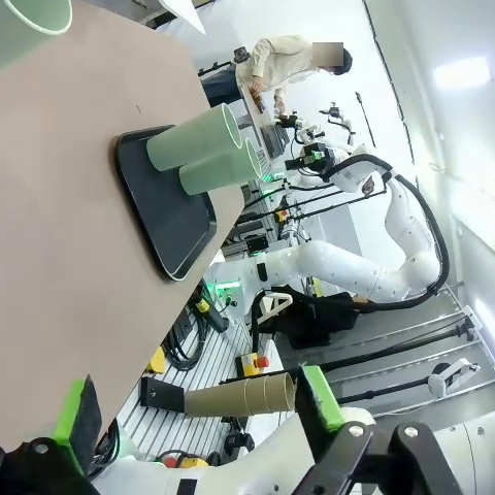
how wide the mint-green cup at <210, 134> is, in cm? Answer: 6.9 cm.
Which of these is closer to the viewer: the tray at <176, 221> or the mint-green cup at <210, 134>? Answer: The mint-green cup.
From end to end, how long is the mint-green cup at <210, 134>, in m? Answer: 0.172 m.
